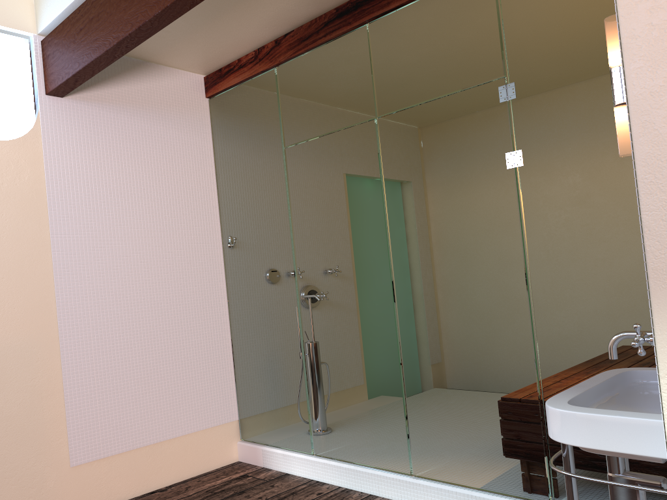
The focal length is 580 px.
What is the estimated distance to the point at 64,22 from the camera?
2854mm

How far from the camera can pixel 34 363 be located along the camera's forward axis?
2877 mm

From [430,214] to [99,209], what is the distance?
182cm

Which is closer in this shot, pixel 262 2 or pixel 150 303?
pixel 262 2

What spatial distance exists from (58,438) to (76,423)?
0.35 ft

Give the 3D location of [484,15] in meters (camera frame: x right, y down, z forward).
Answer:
(0.64, -1.10, 2.46)

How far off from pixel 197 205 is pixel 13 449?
1.68 metres

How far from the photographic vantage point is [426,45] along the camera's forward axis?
2652mm

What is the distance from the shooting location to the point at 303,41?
3.16 metres

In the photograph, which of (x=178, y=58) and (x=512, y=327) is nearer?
(x=512, y=327)

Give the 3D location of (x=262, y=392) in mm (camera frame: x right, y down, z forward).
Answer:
(-436, 739, 3560)

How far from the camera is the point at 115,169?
3275 mm

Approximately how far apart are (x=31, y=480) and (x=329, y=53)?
2648 mm

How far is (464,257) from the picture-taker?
2540 millimetres

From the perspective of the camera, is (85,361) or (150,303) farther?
(150,303)

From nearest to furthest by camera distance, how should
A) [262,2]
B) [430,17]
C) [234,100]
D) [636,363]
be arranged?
[636,363]
[430,17]
[262,2]
[234,100]

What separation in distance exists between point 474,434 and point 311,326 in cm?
108

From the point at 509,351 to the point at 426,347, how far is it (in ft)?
1.37

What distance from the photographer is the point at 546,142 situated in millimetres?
2275

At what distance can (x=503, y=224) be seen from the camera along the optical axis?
241 cm

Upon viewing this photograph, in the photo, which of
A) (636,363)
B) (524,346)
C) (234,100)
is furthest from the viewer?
(234,100)

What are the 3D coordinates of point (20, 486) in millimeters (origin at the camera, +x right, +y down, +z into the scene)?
(-1523, 1040, 2808)

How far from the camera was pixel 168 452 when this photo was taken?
11.1ft
